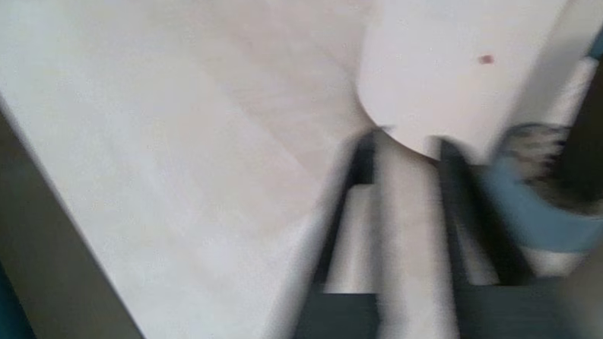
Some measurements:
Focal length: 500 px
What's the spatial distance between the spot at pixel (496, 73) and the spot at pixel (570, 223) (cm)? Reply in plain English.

The spot at pixel (496, 73) and the spot at pixel (570, 223) sit about 14.4 cm from each other.

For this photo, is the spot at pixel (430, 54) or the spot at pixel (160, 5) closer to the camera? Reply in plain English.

Out of the spot at pixel (430, 54) and the spot at pixel (160, 5), closest to the camera is the spot at pixel (430, 54).

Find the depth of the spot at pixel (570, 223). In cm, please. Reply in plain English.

The spot at pixel (570, 223) lies at roughly 39.7 cm from the camera.

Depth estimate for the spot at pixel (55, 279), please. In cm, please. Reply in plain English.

The distance from the camera to the spot at pixel (55, 279) is 118.4 cm.

